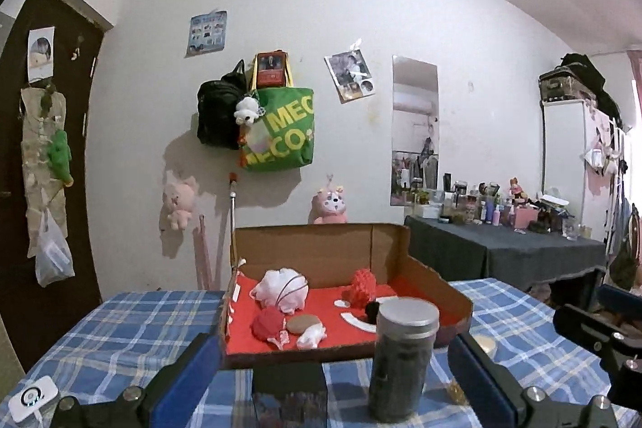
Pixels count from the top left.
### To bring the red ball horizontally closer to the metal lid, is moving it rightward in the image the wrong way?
No

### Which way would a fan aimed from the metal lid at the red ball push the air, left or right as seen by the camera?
Left

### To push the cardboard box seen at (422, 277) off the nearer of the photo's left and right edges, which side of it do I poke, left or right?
Left

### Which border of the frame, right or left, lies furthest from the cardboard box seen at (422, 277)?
Left

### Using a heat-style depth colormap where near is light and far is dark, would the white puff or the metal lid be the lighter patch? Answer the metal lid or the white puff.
The metal lid

